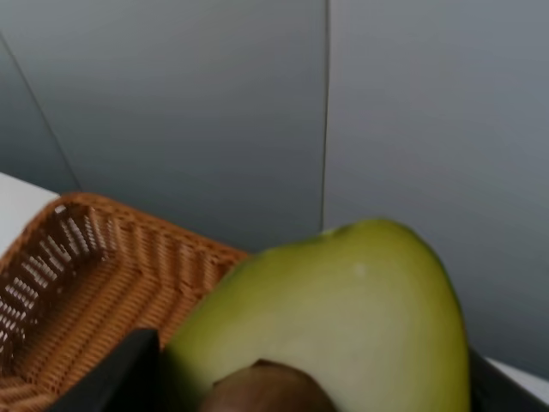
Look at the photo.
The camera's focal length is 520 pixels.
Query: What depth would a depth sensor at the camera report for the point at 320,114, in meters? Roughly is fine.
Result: 0.51
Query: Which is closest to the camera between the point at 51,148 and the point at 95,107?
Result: point at 95,107
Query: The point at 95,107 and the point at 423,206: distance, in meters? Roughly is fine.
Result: 0.42
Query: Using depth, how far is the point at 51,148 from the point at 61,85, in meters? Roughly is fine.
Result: 0.17
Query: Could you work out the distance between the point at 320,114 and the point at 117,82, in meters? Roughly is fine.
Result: 0.25
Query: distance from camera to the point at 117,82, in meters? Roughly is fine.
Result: 0.61
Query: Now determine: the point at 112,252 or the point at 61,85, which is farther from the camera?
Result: point at 61,85
